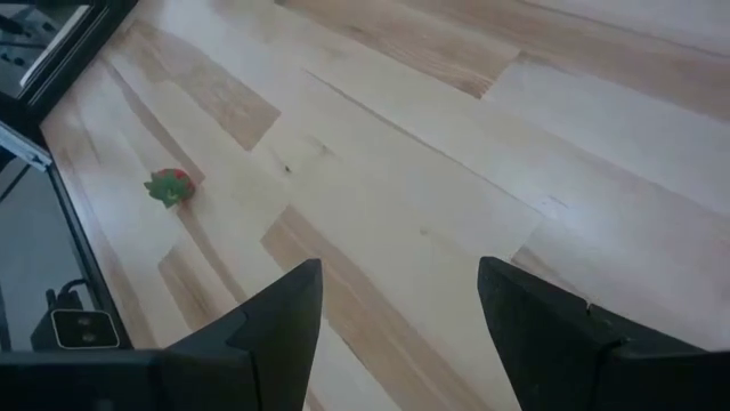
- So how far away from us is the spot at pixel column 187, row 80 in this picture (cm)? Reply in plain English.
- It's about 41.6 centimetres away.
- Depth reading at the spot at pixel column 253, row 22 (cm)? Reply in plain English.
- Close to 39.8 centimetres.
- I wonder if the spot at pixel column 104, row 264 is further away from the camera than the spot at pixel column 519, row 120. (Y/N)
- Y
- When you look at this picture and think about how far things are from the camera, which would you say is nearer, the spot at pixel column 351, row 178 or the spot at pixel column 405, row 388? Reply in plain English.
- Looks like the spot at pixel column 405, row 388.
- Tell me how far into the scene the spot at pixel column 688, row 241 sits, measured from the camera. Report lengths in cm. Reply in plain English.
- I'd say 17.8 centimetres.
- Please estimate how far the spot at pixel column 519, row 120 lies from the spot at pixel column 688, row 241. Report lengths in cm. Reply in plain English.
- Estimated: 10.9 centimetres.
